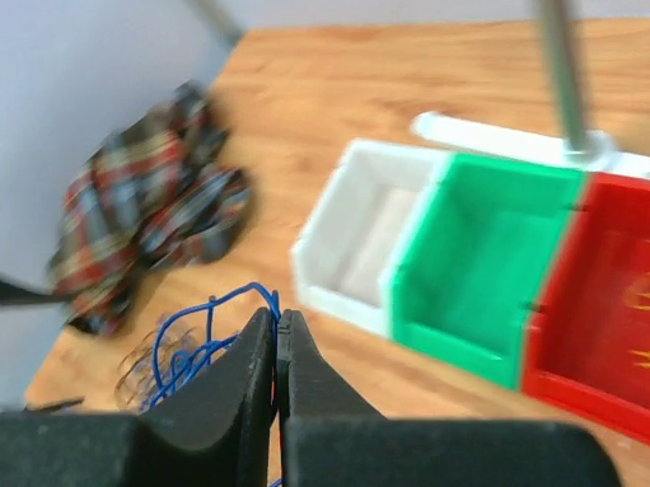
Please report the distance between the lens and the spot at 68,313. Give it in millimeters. Depth: 707 millimeters.
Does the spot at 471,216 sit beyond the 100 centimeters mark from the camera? no
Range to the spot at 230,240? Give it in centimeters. About 71.2 centimeters from the camera.
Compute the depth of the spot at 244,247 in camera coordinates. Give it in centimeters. About 71.0 centimeters.
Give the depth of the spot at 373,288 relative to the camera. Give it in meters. Somewhere near 0.585 meters.
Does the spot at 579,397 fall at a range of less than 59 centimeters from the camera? yes
